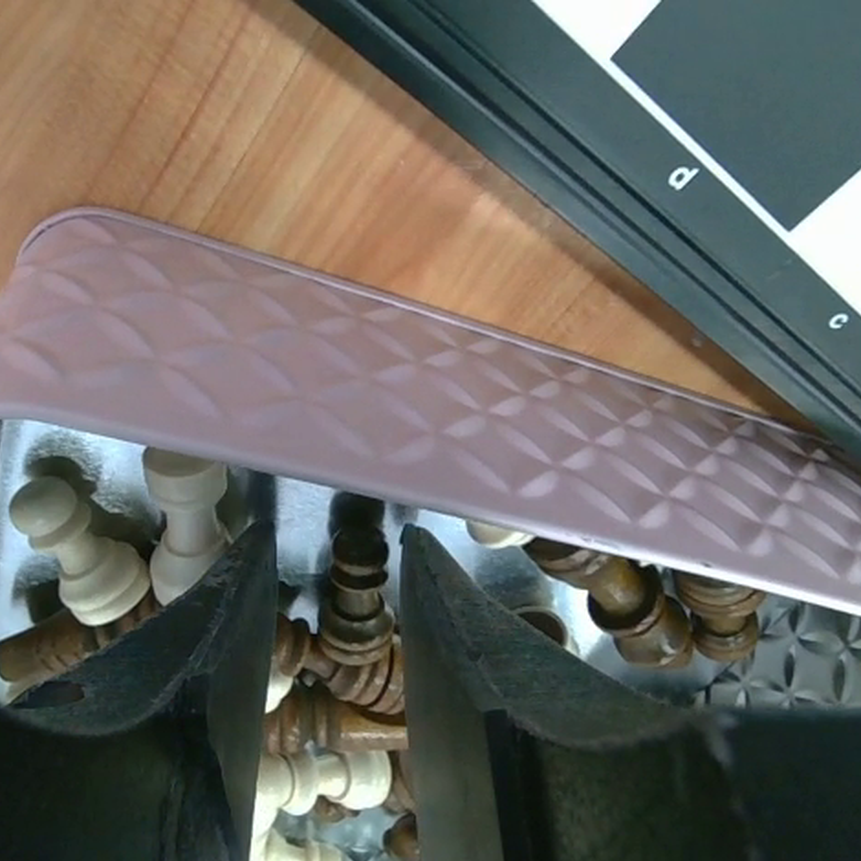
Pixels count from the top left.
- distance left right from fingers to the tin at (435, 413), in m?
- Right 0.013 m
